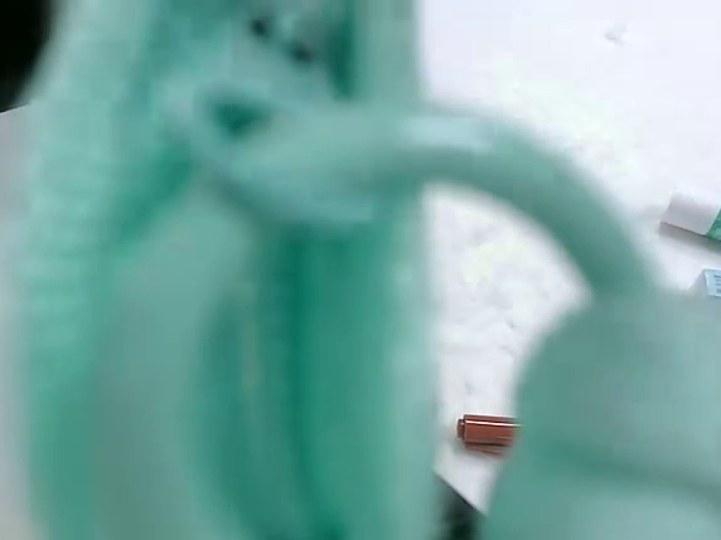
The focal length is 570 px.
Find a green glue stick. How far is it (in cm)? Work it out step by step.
Position in the image: (709, 214)
Edges: (707, 235), (719, 197)
Span in the image = sqrt((719 - 707)**2 + (235 - 197)**2) = 40 px
True span ~ 1.9 cm
Distance = focal length * true span / span in the image = 570 * 1.9 / 40 = 27.1 cm
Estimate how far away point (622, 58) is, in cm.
37.3
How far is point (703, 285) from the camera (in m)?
0.254
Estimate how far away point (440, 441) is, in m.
0.239
